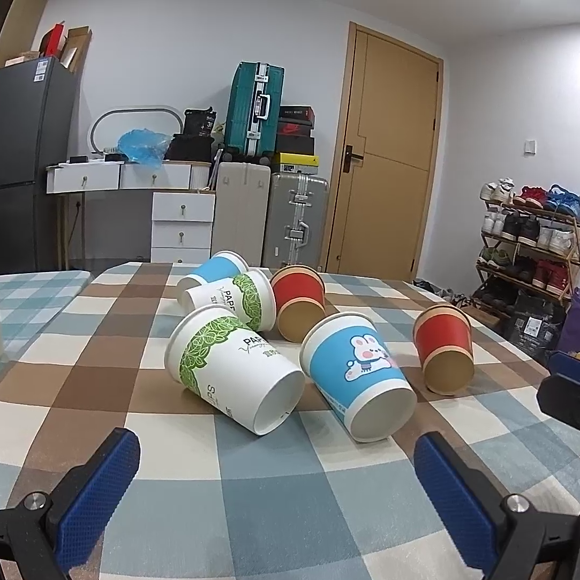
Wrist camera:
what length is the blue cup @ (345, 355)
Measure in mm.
103 millimetres.
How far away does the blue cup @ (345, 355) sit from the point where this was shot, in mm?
232 millimetres.
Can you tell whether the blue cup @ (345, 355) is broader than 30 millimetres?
Yes.
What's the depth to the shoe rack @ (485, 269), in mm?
1700 millimetres.
